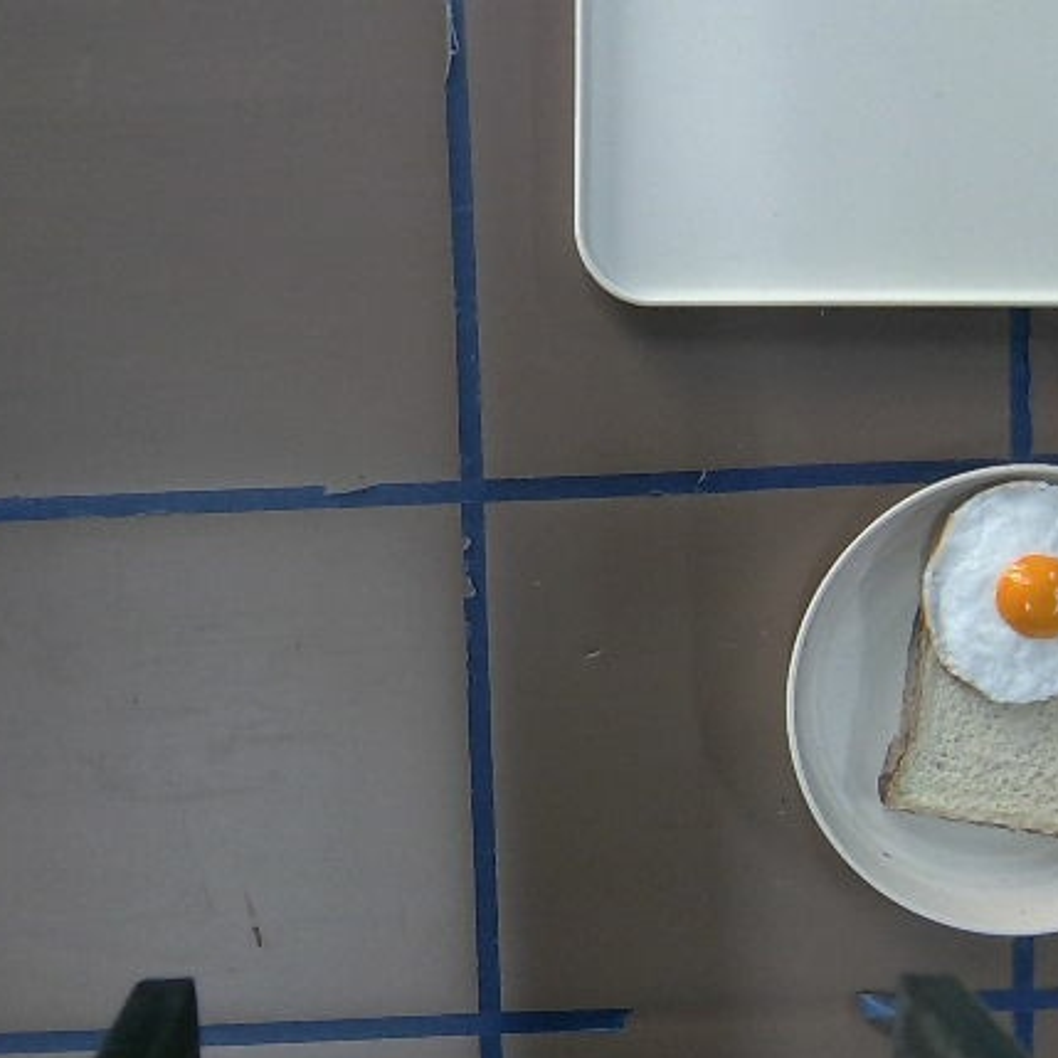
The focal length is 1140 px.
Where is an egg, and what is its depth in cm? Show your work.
Pixel: (1022, 593)
Endpoints: (1005, 484), (1034, 702)
Size in pixels = √((1034 − 1005)² + (702 − 484)²) = 220 px
Actual size ≈ 9.2 cm
Distance = focal length × actual size ÷ size in pixels = 1140 × 9.2 ÷ 220 = 47.7 cm
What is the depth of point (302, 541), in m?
0.497
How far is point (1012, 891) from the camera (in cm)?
49.7
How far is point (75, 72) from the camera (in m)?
0.483
